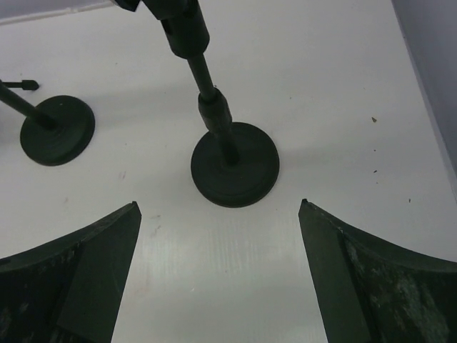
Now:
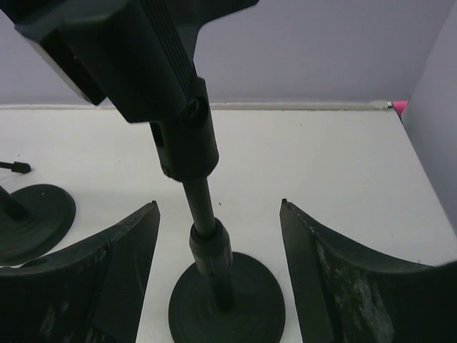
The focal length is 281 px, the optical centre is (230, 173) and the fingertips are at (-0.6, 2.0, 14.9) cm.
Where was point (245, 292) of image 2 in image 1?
[247, 149]
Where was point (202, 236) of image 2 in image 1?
[206, 101]
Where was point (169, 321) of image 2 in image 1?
[193, 177]
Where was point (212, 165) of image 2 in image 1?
[205, 44]
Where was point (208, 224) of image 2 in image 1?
[210, 92]
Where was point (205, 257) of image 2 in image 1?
[211, 117]
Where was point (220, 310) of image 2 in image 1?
[229, 164]
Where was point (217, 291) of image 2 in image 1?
[225, 149]
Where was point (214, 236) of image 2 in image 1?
[215, 101]
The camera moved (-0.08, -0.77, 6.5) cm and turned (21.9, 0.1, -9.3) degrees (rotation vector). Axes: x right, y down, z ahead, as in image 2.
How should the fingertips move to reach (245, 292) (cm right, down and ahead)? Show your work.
In image 1: (247, 149)
Lens distortion: small
Corrected for the turn = (247, 149) rotated by (-21.9, -0.1, 9.3) degrees = (242, 262)
Shift in y = 262 - 292 = -30 px
Pixels from centre = 262 - 173 = 89 px
Depth = (focal length * move down - pixels from centre * move ahead) / shift = (281 * (-0.77) - 89 * 6.5) / (-30) = (-216.37 - 578.5) / (-30) = -794.87 / (-30) = 26.5 cm
Right of the camera = (x - centre x) * depth / focal length = (245 - 230) * 26.5 / 281 = 1.4 cm
Down from the camera = (y - centre y) * depth / focal length = (292 - 173) * 26.5 / 281 = 11.2 cm
Offset = (right, down, depth) - fingertips = (1.4, 11.2, 26.5) - (-0.6, 2.0, 14.9) = (2.0, 9.2, 11.6) cm
Between the fingers? no
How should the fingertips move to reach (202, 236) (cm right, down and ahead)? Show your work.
In image 1: (206, 101)
Lens distortion: small
Corrected for the turn = (206, 101) rotated by (-21.9, -0.1, 9.3) degrees = (209, 207)
Shift in y = 207 - 236 = -29 px
Pixels from centre = 207 - 173 = 34 px
Depth = (focal length * move down - pixels from centre * move ahead) / shift = (281 * (-0.77) - 34 * 6.5) / (-29) = (-216.37 - 221) / (-29) = -437.37 / (-29) = 15.1 cm
Right of the camera = (x - centre x) * depth / focal length = (202 - 230) * 15.1 / 281 = -1.5 cm
Down from the camera = (y - centre y) * depth / focal length = (236 - 173) * 15.1 / 281 = 3.4 cm
Offset = (right, down, depth) - fingertips = (-1.5, 3.4, 15.1) - (-0.6, 2.0, 14.9) = (-0.9, 1.4, 0.2) cm
Between the fingers? maybe
